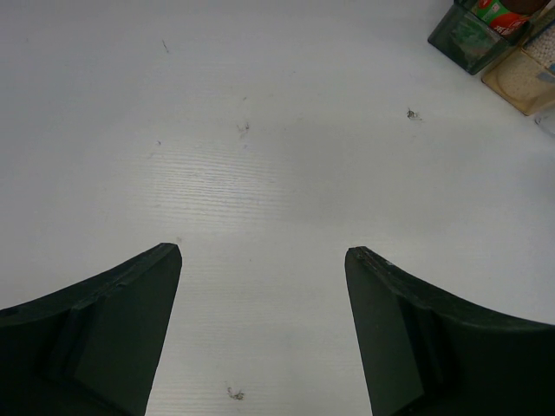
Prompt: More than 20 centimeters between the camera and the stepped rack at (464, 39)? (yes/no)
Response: yes

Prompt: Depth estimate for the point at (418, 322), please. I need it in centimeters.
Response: 8.0

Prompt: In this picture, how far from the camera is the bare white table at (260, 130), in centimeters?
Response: 37.4

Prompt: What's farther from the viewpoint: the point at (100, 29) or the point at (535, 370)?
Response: point at (100, 29)

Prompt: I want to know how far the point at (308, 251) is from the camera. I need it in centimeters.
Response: 35.4

